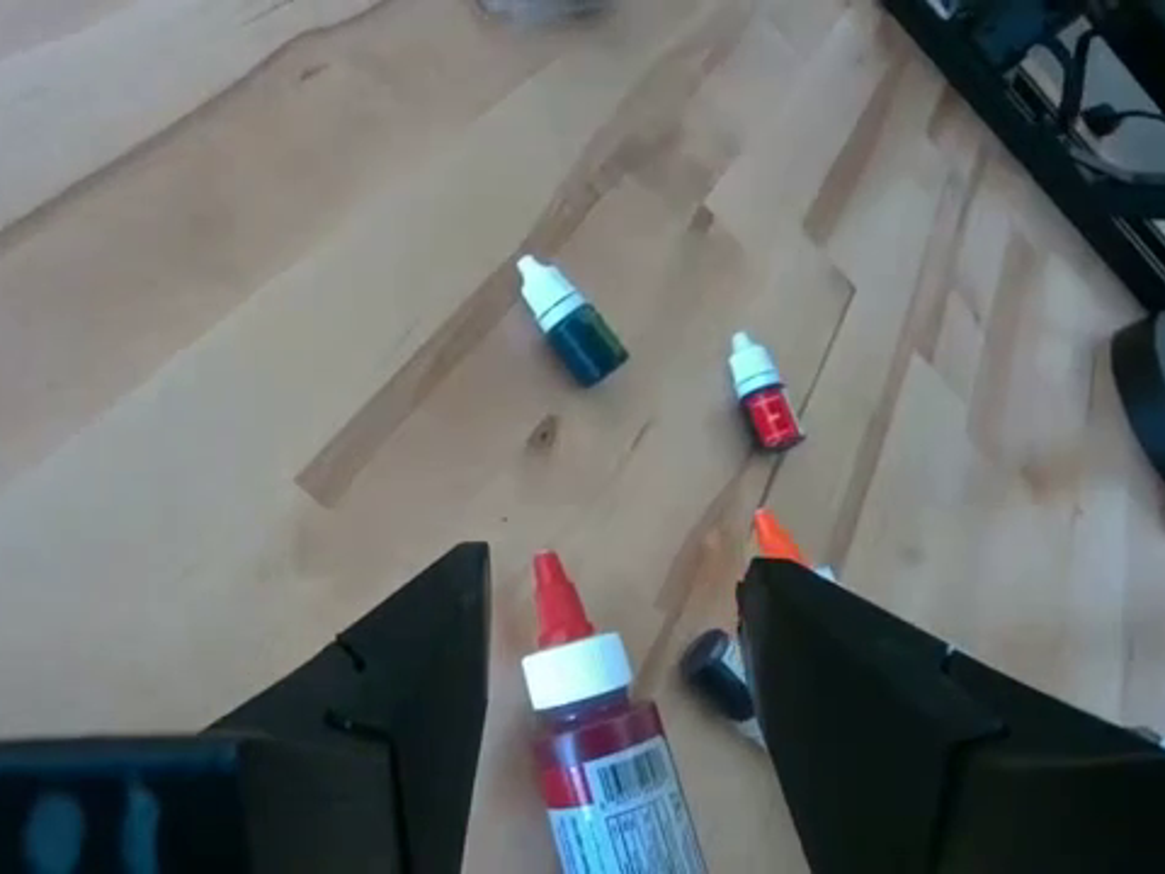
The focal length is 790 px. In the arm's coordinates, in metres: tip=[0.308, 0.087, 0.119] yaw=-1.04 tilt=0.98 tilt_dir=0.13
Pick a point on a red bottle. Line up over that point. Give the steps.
Red bottle: at (583, 714)
Where the gripper would land: (376, 716)
Gap right in the image ≈ 0.043 m
Gap up in the image ≈ 0.002 m
Image right, in the arm's axes = (cos(yaw), sin(yaw)) = (cos(-1.04), sin(-1.04)) = (0.506, -0.862)
Image up, in the arm's axes = (-sin(yaw), cos(yaw)) = (0.862, 0.506)
Move = gap right × image right + gap up × image up = 0.043 × (0.506, -0.862) + 0.002 × (0.862, 0.506) = (0.023, -0.036) m
Goal = tip + move = (0.308, 0.087) + (0.023, -0.036) = (0.331, 0.051) m
Distance to move = √(0.023² + (-0.036)²) = 0.043 m
Lined up already (within 0.02 m)? 0.043 ≥ 0.02, so no
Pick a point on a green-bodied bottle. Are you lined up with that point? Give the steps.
Green-bodied bottle: at (571, 328)
Where the gripper would land: (376, 716)
Gap right in the image ≈ 0.046 m
Gap up in the image ≈ 0.124 m
Image right, in the arm's axes = (cos(yaw), sin(yaw)) = (cos(-1.04), sin(-1.04)) = (0.506, -0.862)
Image up, in the arm's axes = (-sin(yaw), cos(yaw)) = (0.862, 0.506)
Move = gap right × image right + gap up × image up = 0.046 × (0.506, -0.862) + 0.124 × (0.862, 0.506) = (0.130, 0.023) m
Goal = tip + move = (0.308, 0.087) + (0.130, 0.023) = (0.438, 0.110) m
Distance to move = √(0.130² + 0.023²) = 0.132 m
Lined up (within 0.02 m)? 0.132 ≥ 0.02, so no
